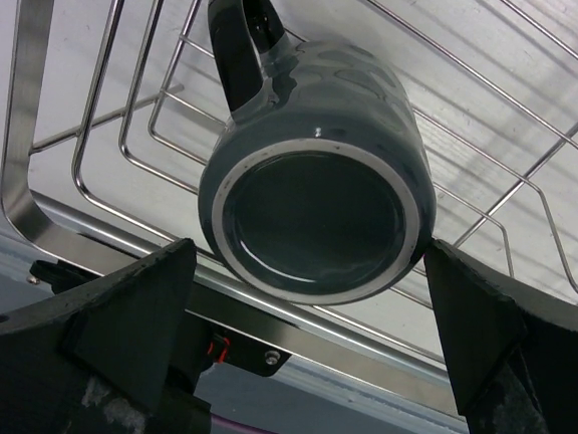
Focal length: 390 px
[request] In a top-bottom mirrored copy of this photo, which side shows the rack at <25, 206>, left or right?
[reply] Left.
[request] If the rack at <25, 206> were pushed sideways toward the image's nearest edge, would it go left or right?
[reply] Left.
